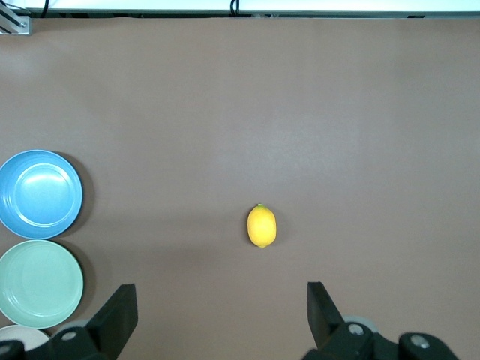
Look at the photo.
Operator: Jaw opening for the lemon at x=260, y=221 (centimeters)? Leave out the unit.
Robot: 6
